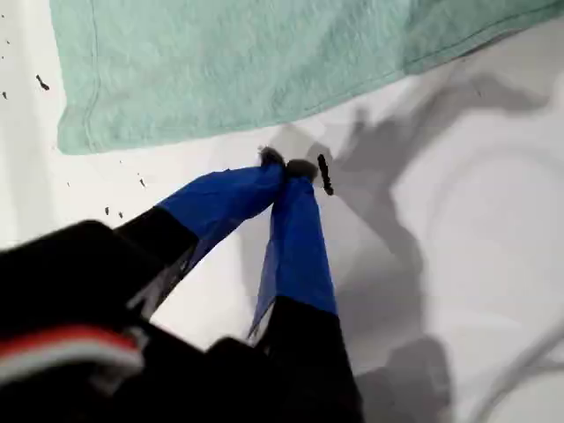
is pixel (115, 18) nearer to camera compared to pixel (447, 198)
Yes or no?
no
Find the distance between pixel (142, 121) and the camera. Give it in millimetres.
213 millimetres.
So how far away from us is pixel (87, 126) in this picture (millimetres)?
Looks like 232 millimetres.
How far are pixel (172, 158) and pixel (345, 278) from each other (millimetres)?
About 103 millimetres.
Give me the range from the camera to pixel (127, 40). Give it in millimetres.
Pixel (127, 40) sits about 203 millimetres away.
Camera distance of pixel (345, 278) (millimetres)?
About 189 millimetres.
